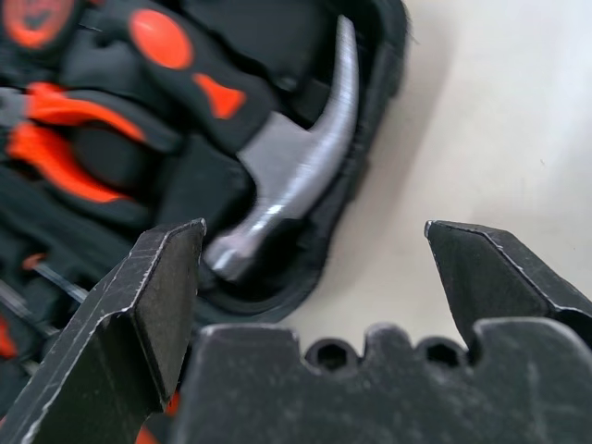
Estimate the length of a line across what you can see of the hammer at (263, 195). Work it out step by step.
Actual size: about 8.7 cm
Endpoints: (211, 267), (358, 67)
Size in pixels = sqrt((358 - 211)^2 + (267 - 67)^2) = 248 px
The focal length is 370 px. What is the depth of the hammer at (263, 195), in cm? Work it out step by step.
Depth = focal length * actual size / size in pixels = 370 * 8.7 / 248 = 13.0 cm
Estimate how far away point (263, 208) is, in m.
0.133
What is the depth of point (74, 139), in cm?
17.1
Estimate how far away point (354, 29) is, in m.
0.131
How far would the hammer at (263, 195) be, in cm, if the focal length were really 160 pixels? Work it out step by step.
Depth = focal length * actual size / size in pixels = 160 * 8.7 / 248 = 5.6 cm
